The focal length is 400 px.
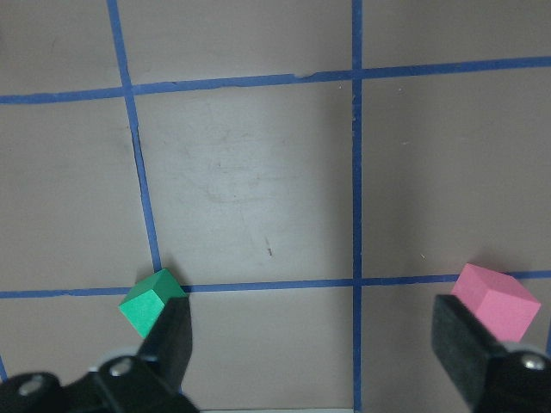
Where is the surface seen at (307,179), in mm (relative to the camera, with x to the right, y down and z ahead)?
(28, -29, 451)

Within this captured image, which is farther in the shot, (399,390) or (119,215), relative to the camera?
(399,390)

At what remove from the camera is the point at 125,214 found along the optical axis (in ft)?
1.555

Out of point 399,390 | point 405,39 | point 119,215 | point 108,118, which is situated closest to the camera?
point 405,39

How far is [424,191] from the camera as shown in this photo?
0.450m

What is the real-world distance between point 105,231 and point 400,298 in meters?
0.366

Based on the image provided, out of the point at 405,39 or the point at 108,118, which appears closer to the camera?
the point at 405,39

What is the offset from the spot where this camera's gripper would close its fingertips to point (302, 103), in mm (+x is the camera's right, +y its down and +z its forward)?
(10, -146, 267)

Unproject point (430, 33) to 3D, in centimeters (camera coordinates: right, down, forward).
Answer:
(14.7, -17.0, 39.8)

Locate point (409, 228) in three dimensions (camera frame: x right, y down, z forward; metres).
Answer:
(0.146, 0.027, 0.464)

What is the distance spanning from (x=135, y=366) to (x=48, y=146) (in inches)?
17.00

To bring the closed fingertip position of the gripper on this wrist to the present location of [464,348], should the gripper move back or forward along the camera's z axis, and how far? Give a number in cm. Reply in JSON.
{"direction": "back", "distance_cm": 4.2}

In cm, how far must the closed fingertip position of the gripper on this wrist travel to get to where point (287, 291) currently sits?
34.4

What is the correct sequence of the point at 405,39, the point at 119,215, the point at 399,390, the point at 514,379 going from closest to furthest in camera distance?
the point at 514,379
the point at 405,39
the point at 119,215
the point at 399,390

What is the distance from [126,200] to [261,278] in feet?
0.605

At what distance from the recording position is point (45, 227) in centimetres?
48.3

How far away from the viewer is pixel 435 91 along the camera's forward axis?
1.363ft

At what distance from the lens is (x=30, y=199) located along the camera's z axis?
47.2cm

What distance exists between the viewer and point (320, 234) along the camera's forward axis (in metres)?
0.471

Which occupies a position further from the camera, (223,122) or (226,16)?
(223,122)

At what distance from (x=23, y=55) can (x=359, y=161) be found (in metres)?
0.374

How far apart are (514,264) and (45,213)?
0.557 meters

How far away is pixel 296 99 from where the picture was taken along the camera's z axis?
0.425 metres

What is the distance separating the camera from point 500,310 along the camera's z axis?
0.421 metres

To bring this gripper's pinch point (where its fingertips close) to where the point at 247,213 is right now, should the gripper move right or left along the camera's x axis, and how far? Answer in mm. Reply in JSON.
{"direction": "left", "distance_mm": 52}

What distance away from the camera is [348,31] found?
402 mm

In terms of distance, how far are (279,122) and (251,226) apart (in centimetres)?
12.5
